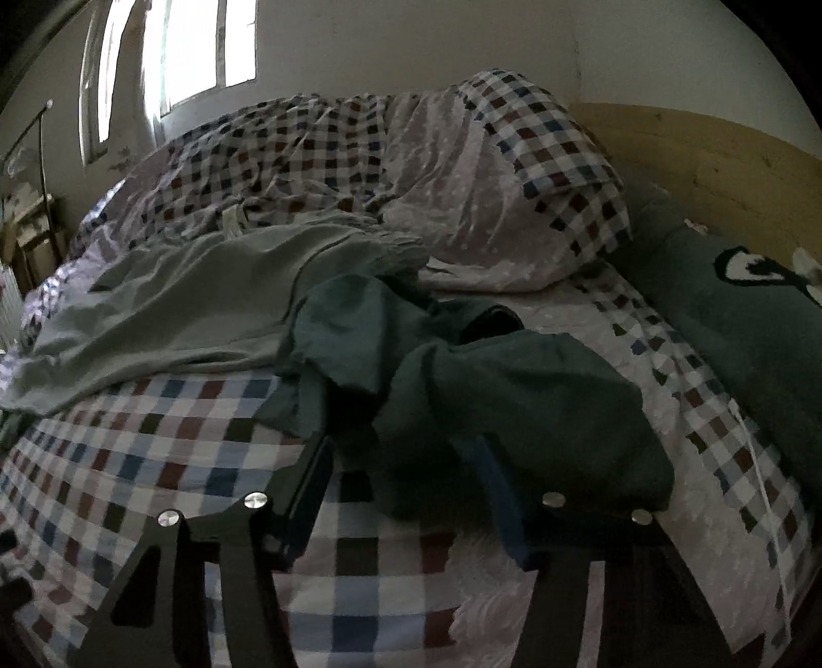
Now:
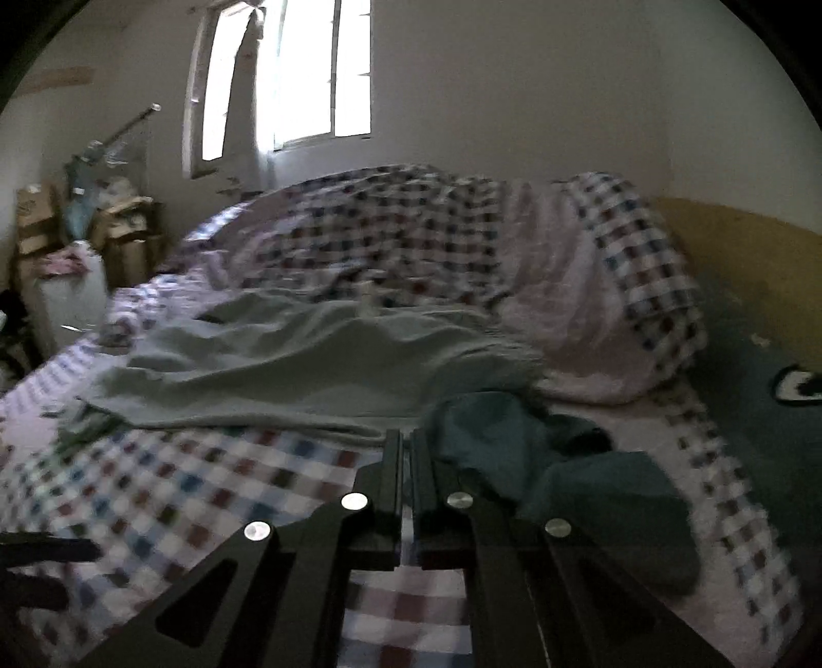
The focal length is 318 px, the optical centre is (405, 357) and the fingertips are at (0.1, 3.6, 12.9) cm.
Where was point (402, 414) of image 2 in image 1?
[270, 330]
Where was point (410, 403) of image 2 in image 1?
[278, 316]
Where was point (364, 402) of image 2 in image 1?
[233, 327]
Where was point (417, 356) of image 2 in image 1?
[281, 265]
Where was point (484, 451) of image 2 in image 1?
[335, 341]
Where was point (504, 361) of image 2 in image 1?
[368, 247]
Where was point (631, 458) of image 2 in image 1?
[545, 338]
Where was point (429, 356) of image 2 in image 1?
[292, 262]
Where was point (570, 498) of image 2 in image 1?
[452, 386]
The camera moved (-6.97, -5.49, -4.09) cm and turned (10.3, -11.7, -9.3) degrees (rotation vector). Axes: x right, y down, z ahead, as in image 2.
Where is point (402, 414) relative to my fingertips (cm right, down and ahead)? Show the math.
In image 1: (270, 330)
Lens distortion: too large to triangulate
Depth by eye ≈ 37.1 cm
Right of the camera ≈ -0.5 cm
Down from the camera ≈ 6.7 cm
Offset = (right, down, depth) - fingertips = (-0.5, 6.7, 37.1) - (0.1, 3.6, 12.9) = (-0.6, 3.1, 24.2) cm
Would closing now pinch that exact spot? no
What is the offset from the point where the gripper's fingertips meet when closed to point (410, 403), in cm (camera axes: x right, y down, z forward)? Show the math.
In image 1: (278, 316)
Lens distortion: too large to triangulate
Depth by eye ≈ 37.9 cm
Right of the camera = (x - centre x) · depth / focal length = (410 - 405) · 37.9 / 318 = 0.6 cm
Down from the camera = (y - centre y) · depth / focal length = (403 - 357) · 37.9 / 318 = 5.5 cm
Offset = (right, down, depth) - fingertips = (0.6, 5.5, 37.9) - (0.1, 3.6, 12.9) = (0.5, 1.9, 25.0) cm
Would closing now pinch that exact spot? no
